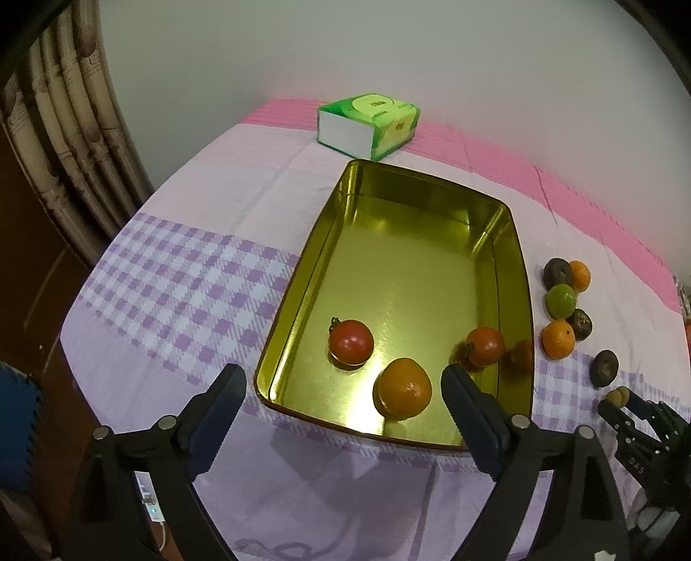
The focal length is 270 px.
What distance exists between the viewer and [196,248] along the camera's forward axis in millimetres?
237

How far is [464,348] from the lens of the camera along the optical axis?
0.659 feet

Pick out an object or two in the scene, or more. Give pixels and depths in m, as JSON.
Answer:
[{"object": "tin", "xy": [510, 276], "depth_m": 0.209}]

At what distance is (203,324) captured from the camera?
198 millimetres

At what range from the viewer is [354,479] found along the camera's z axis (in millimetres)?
150

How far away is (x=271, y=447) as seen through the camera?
0.516 ft

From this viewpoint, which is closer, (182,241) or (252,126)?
(182,241)

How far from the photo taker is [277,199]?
0.902 ft

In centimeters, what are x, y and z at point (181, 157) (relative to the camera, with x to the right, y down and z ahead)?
(-53.6, -44.5, 67.5)

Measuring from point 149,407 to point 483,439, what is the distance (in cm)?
22.5

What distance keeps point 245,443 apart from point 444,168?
401mm

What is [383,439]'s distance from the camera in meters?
0.123

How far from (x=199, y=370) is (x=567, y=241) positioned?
1.579 feet

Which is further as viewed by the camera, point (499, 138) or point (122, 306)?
point (499, 138)

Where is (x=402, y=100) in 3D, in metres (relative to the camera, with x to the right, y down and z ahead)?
(0.110, -0.365, 0.401)

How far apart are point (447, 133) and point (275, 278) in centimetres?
42.5

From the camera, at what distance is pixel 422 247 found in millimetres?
252

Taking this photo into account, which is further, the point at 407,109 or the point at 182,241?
the point at 407,109
